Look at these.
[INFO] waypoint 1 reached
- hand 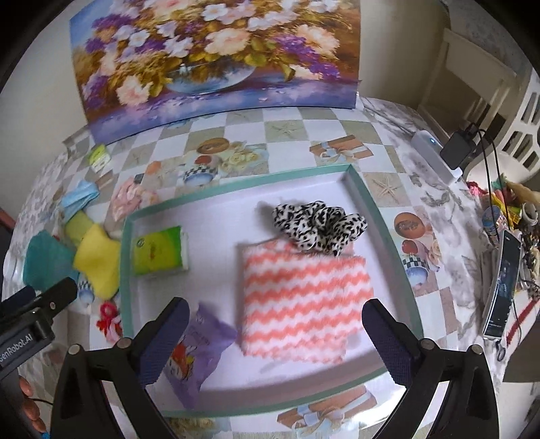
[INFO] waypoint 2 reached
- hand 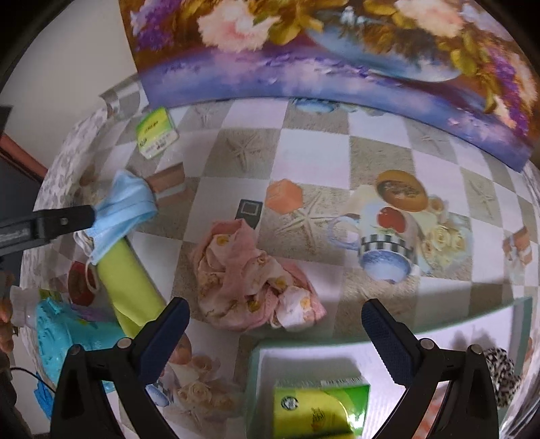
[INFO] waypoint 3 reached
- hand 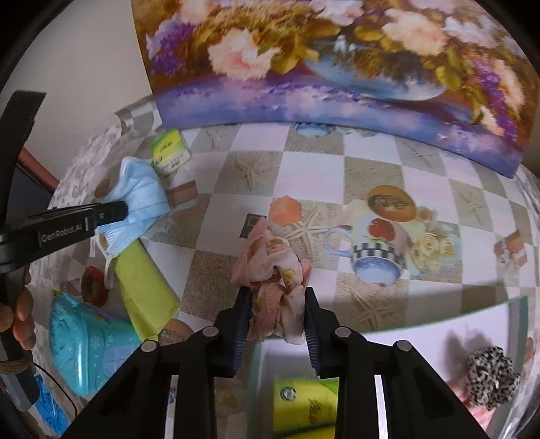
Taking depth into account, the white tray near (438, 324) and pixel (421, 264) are 2.3 inches apart.
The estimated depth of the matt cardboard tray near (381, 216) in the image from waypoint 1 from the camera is 8.0 inches.
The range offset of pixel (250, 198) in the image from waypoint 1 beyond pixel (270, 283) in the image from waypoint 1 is 2.7 inches.
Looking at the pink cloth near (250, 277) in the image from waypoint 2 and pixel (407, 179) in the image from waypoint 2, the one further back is pixel (407, 179) in the image from waypoint 2.
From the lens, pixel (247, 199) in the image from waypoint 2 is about 6.6 inches away.
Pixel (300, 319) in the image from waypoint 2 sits 4.7 inches from the camera.
